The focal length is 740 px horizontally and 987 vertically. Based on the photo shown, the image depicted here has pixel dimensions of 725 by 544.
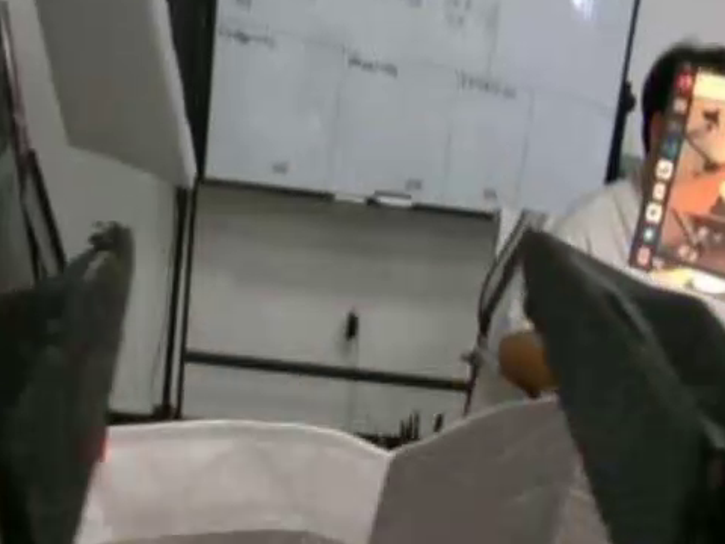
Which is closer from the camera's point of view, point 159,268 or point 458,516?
point 458,516

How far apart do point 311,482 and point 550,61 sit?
2.89 m

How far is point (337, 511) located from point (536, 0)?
112.64 inches

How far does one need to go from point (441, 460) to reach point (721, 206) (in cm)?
105.0

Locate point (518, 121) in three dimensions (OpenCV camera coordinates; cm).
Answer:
(61.2, -45.0, 300.8)

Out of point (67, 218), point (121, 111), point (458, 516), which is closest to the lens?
point (458, 516)

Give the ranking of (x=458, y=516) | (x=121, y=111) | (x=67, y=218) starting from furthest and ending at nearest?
1. (x=67, y=218)
2. (x=121, y=111)
3. (x=458, y=516)

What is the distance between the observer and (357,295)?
311.6 cm

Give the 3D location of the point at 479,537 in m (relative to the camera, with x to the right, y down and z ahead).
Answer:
(0.044, 0.076, 0.286)

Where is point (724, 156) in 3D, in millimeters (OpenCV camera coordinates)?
(554, -134, 1198)

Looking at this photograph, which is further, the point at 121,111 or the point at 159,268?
the point at 159,268

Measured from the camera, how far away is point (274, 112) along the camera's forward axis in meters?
2.72

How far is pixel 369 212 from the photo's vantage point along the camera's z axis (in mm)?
3057

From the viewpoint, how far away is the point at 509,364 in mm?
1792

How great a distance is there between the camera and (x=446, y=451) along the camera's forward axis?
284mm

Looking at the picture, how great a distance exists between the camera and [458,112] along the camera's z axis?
2930mm

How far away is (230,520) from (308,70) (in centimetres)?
255.5

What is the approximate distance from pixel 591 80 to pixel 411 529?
2.97 metres

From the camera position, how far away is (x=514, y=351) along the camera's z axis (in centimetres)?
177.3

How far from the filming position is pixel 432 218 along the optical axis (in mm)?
3134

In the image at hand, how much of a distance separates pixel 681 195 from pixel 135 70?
108.0cm

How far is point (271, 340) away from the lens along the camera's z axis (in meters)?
3.05
